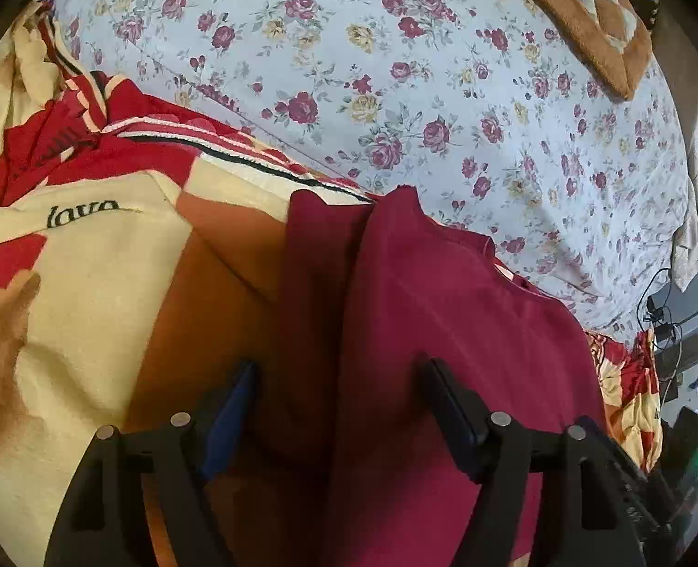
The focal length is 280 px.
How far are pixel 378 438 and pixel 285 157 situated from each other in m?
0.209

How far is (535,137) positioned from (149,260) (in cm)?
35.0

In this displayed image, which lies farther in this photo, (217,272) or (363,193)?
(363,193)

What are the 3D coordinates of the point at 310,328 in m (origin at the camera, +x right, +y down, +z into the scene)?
(-0.017, 0.020, 0.125)

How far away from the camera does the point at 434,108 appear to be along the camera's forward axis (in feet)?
0.650

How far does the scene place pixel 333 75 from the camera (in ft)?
0.579

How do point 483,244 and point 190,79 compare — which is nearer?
point 190,79

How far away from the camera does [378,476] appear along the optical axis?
0.280 feet

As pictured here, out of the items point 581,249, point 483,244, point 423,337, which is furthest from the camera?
point 581,249

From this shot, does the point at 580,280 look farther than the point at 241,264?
Yes

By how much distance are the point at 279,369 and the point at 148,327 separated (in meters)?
0.060

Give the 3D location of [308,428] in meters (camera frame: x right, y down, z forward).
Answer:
(-0.016, 0.056, 0.099)

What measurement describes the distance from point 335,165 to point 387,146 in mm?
46

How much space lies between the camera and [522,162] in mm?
229

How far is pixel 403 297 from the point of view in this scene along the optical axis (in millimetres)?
135

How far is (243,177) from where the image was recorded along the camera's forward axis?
180 mm

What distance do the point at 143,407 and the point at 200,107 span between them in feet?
0.714

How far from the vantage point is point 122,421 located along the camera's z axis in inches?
2.76

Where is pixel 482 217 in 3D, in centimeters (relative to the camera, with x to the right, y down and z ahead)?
(13.6, -6.7, 26.1)

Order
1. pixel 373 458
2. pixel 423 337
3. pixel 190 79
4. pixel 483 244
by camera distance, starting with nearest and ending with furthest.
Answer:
pixel 373 458 < pixel 423 337 < pixel 190 79 < pixel 483 244

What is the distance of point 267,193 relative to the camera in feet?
0.600

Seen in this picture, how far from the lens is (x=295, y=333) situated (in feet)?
0.402

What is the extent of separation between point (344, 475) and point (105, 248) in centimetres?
14.6
